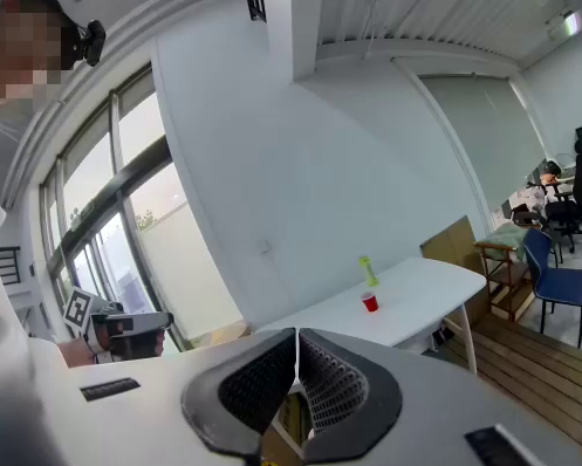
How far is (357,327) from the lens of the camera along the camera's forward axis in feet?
2.04

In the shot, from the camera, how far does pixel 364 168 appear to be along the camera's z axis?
3.870ft

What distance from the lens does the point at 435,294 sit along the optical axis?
0.53 metres

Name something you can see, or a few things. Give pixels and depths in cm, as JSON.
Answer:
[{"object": "cup", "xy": [369, 303], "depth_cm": 66.2}]

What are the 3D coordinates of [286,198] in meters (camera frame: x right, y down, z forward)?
(-0.032, -0.234, 1.186)

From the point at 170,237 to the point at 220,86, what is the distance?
1.42 m

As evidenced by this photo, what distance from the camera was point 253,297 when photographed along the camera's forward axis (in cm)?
116.3

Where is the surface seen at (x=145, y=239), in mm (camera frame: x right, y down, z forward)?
(-1455, 52, 1505)

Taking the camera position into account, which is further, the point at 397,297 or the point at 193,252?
the point at 193,252

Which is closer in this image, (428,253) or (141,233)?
(428,253)

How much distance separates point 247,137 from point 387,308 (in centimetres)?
136.5

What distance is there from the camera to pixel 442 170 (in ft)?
3.83

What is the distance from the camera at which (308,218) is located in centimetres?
117.7

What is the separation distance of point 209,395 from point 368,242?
125.6cm

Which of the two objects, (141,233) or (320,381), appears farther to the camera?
(141,233)

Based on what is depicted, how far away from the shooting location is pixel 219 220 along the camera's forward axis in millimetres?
1190

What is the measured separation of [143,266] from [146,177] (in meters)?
0.91

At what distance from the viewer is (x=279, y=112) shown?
1208mm
